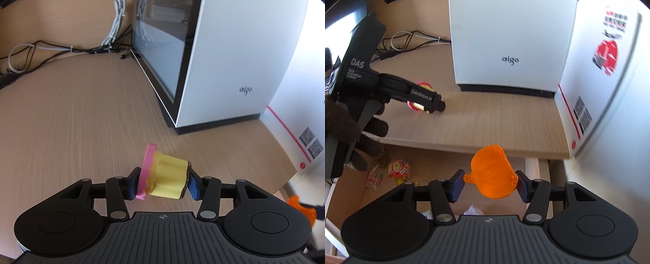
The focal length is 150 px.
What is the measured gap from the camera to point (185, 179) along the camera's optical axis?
0.122 metres

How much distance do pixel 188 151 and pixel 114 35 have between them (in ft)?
1.410

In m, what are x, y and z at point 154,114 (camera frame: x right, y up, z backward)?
(-0.013, 0.035, -0.230)

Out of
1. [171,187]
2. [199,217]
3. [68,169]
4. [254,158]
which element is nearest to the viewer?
[199,217]

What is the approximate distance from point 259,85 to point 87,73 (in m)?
0.351

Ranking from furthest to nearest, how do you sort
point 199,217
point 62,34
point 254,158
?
1. point 62,34
2. point 254,158
3. point 199,217

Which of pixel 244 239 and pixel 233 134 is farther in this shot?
pixel 233 134

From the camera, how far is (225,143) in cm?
20.5

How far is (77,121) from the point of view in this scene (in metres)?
0.203

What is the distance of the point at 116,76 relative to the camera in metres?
0.306

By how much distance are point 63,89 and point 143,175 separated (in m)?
0.270

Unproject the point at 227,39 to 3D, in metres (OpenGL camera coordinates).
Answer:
(0.053, 0.082, -0.099)

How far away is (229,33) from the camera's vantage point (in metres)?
0.095

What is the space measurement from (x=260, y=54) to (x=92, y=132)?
0.743 feet

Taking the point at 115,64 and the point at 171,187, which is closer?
the point at 171,187

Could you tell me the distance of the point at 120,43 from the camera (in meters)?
0.409

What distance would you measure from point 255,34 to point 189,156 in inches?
6.19

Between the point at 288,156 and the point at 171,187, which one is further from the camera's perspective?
the point at 288,156

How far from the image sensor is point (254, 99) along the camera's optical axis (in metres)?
0.167

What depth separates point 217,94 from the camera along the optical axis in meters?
0.143

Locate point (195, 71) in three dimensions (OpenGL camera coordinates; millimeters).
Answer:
(27, 55, -117)

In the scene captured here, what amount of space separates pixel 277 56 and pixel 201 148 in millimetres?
156

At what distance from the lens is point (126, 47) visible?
421mm
